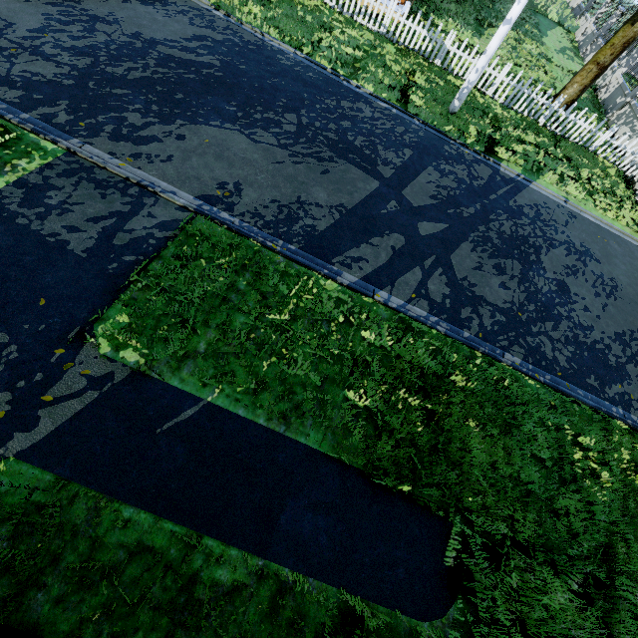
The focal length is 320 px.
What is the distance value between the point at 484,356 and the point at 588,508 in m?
2.66

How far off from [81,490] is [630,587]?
7.06 m

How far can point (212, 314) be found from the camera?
459 centimetres

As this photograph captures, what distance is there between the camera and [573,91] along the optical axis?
12625mm

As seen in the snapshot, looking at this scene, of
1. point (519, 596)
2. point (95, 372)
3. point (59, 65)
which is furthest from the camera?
point (59, 65)

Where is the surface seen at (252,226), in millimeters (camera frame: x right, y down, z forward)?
(-1188, -1653, 5719)

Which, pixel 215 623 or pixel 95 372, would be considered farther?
pixel 95 372

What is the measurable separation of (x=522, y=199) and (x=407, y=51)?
709 cm

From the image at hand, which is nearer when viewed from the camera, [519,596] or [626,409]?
[519,596]

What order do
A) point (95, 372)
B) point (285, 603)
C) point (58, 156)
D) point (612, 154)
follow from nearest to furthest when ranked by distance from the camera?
1. point (285, 603)
2. point (95, 372)
3. point (58, 156)
4. point (612, 154)

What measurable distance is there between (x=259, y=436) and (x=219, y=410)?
591mm

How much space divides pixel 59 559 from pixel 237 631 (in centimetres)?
179

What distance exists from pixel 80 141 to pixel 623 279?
42.9ft

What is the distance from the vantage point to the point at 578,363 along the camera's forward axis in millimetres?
6605

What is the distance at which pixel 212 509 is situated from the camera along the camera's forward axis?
11.4 feet

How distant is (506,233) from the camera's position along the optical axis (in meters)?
8.09

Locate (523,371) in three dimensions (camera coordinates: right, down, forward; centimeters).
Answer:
(384, 98, 598)

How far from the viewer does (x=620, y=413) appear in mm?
6316

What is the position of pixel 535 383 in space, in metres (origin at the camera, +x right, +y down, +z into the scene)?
(3.97, 1.18, 5.85)

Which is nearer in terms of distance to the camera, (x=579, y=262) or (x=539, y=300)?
(x=539, y=300)

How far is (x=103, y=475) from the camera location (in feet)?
10.9

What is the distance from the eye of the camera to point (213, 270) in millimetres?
4914

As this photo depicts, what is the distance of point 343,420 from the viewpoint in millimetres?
4414
